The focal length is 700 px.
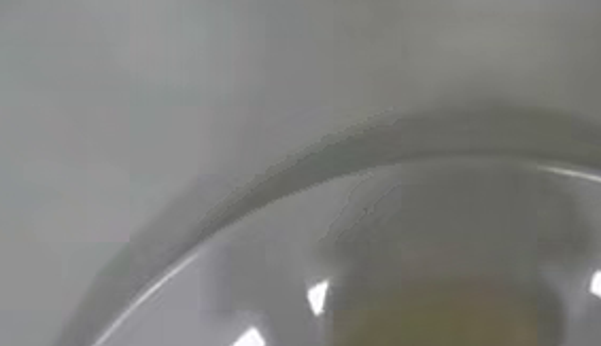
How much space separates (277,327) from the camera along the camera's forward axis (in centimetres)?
23.2

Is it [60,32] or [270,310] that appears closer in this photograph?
[270,310]

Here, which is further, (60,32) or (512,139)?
(60,32)

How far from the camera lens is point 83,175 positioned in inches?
10.22

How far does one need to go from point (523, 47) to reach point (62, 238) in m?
0.176

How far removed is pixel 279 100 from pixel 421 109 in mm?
50

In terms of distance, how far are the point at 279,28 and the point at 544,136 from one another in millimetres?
102

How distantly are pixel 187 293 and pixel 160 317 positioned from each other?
1.2cm

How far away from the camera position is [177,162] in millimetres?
255

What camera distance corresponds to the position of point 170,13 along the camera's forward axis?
263 mm

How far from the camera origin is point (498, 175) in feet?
0.709

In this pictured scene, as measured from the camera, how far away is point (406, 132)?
0.805 ft

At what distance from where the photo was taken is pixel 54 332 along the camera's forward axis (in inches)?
9.97

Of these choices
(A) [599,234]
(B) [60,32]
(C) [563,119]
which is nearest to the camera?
(A) [599,234]

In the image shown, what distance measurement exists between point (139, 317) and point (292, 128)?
0.082 m

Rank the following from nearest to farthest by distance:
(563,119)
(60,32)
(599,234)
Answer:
(599,234) → (563,119) → (60,32)

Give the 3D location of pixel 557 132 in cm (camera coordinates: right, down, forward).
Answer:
(9.1, -1.5, 23.8)

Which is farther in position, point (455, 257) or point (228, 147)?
point (228, 147)

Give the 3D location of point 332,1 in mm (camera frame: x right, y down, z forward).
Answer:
(12, -61, 256)

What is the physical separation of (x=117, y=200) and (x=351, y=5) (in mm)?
108

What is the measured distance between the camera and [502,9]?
0.809 ft

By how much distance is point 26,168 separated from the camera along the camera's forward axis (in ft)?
0.862

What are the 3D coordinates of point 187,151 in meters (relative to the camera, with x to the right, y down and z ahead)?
(-0.038, -0.007, 0.255)
